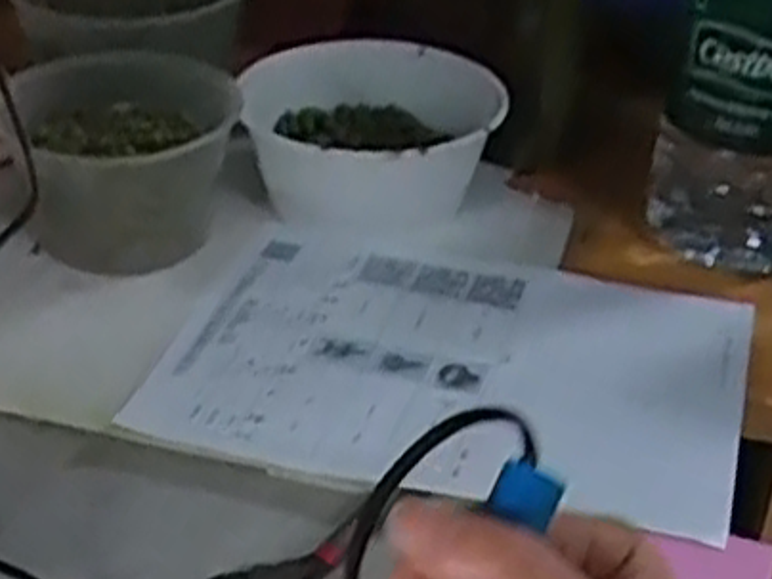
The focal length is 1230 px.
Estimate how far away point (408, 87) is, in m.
0.797
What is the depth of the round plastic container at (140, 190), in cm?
76.7
